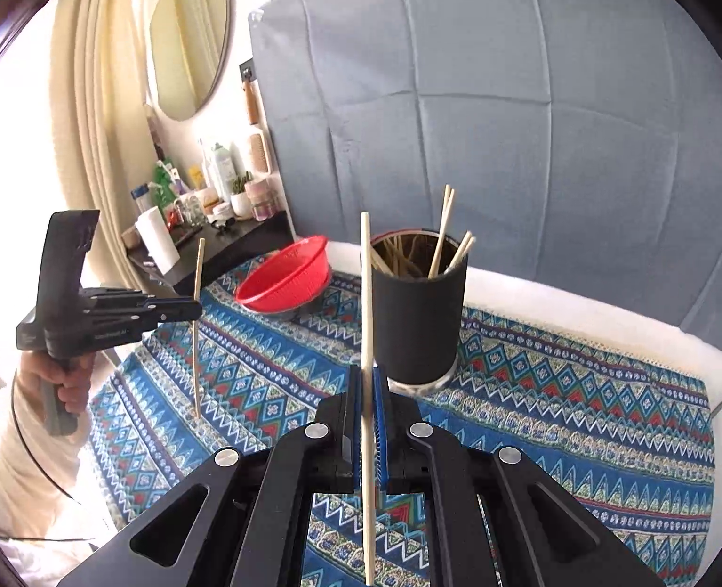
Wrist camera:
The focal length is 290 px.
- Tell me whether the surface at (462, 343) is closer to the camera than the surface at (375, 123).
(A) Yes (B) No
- (A)
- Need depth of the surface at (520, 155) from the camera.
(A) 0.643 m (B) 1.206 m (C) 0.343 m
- (C)
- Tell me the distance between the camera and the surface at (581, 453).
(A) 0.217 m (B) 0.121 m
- (A)
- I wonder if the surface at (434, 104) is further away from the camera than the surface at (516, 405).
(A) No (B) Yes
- (B)
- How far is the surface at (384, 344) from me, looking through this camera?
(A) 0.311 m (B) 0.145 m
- (A)
